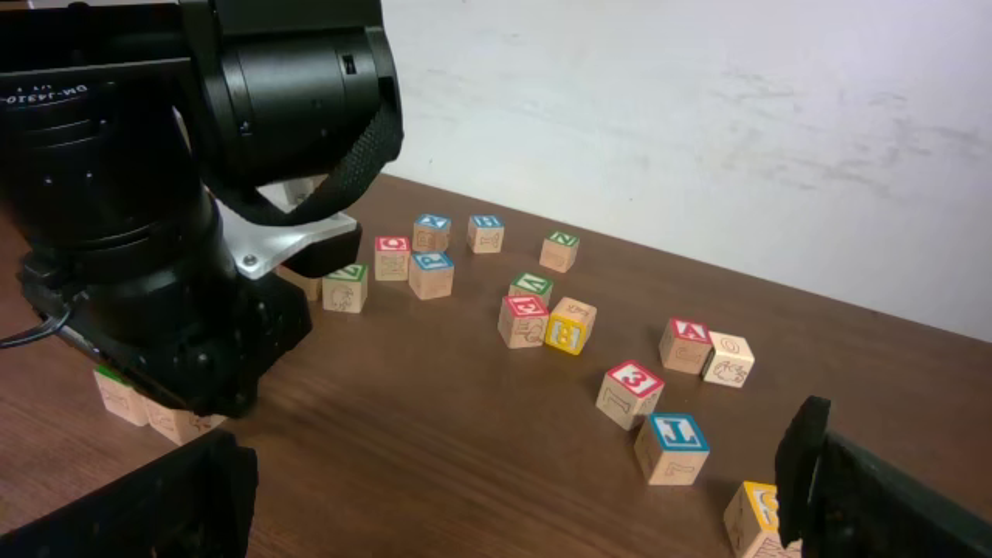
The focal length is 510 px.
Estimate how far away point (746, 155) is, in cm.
53.8
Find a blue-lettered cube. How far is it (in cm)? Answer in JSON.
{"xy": [431, 265], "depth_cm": 43.7}
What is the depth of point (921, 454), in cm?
36.4
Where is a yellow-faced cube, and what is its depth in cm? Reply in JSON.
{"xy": [574, 316], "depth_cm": 40.0}
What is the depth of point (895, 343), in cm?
50.0
